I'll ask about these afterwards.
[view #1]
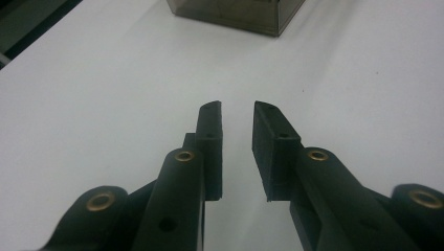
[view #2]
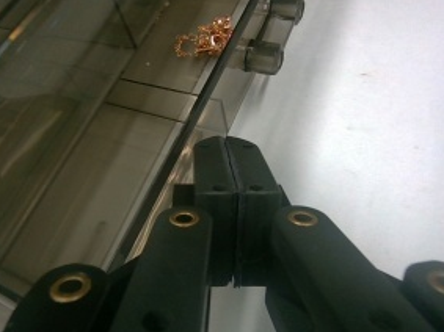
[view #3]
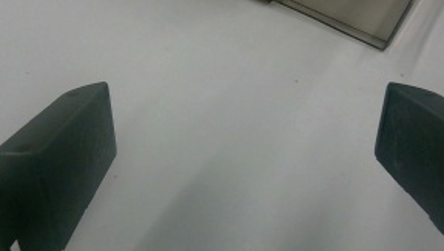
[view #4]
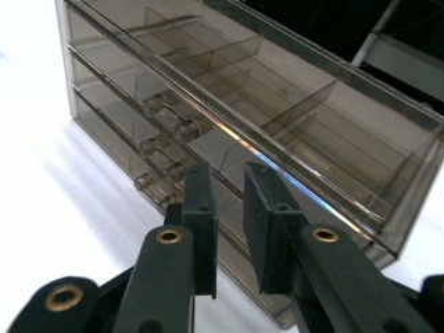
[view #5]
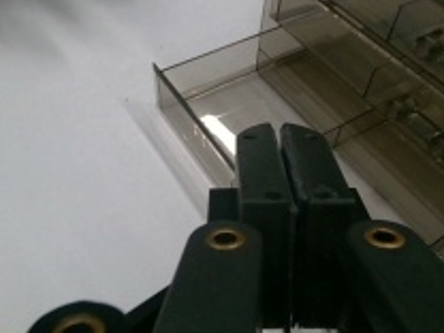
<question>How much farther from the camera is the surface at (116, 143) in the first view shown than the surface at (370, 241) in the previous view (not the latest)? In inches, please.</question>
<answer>2.9</answer>
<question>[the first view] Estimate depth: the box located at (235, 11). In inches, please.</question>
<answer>8.3</answer>
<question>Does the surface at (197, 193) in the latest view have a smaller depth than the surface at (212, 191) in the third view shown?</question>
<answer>no</answer>
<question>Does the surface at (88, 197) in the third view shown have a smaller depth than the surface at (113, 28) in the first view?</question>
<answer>yes</answer>
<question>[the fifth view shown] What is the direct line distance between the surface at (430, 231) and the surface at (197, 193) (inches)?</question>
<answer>4.4</answer>
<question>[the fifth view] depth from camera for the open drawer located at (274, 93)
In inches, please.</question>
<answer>10.8</answer>
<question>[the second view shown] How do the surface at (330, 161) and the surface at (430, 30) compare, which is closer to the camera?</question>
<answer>surface at (330, 161)</answer>
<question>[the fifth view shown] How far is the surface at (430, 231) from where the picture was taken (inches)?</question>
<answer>8.5</answer>
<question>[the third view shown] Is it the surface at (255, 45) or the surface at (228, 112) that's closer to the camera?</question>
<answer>surface at (228, 112)</answer>
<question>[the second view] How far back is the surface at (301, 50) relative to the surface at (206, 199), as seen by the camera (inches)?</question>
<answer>2.7</answer>
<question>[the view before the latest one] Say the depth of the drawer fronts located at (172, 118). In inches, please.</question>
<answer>6.2</answer>
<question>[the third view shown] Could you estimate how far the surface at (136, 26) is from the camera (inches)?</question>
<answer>7.4</answer>
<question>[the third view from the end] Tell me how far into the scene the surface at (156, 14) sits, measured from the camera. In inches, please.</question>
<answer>7.7</answer>
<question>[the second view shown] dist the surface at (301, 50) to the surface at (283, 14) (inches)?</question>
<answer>1.2</answer>
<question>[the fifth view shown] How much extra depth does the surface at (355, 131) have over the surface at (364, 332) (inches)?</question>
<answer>7.1</answer>
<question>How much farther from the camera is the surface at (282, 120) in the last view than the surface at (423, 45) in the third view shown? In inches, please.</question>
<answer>3.2</answer>
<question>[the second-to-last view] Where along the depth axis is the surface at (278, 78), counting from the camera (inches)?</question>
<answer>10.1</answer>
